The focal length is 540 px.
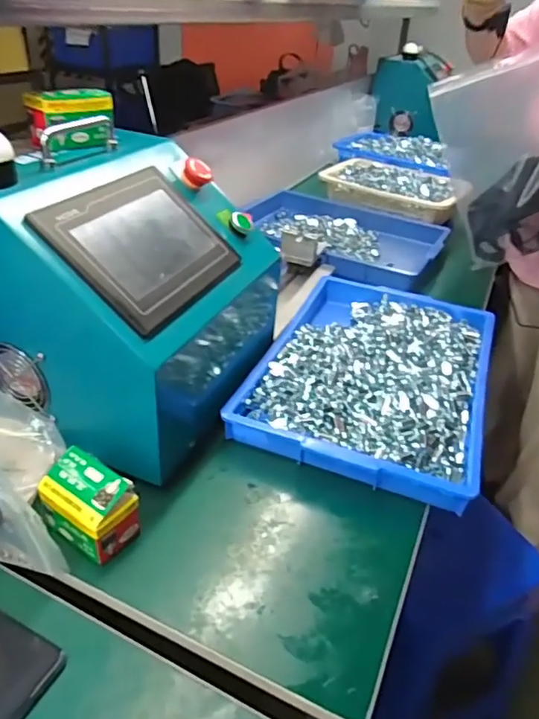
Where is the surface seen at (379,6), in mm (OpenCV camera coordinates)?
(449, -1444, 2215)

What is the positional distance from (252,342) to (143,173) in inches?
10.34

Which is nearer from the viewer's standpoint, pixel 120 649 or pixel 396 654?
pixel 120 649

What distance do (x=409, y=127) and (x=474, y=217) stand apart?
3.156 ft

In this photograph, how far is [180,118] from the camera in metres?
2.397

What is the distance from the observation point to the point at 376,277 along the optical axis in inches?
39.70

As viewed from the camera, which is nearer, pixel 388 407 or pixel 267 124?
pixel 388 407

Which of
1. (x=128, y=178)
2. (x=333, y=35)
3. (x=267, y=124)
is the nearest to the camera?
(x=128, y=178)

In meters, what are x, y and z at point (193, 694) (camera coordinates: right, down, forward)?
(-0.059, 0.263, 0.425)

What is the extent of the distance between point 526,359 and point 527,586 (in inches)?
25.14

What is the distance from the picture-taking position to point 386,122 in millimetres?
1892

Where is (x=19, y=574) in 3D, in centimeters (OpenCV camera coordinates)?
(-22.5, 19.4, 48.9)

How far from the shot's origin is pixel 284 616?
478 millimetres

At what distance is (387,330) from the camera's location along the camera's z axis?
0.813 metres

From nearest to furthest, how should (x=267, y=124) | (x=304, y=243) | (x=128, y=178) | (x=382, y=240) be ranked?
1. (x=128, y=178)
2. (x=304, y=243)
3. (x=382, y=240)
4. (x=267, y=124)

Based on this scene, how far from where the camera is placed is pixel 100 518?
47.9 centimetres

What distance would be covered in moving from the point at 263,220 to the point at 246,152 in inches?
9.44

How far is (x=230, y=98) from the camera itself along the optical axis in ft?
7.083

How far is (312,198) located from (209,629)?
3.536 ft

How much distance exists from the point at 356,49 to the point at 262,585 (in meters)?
2.245

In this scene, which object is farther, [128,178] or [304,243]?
[304,243]

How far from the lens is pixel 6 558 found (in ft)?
1.627

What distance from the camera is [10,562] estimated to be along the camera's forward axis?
1.627 ft
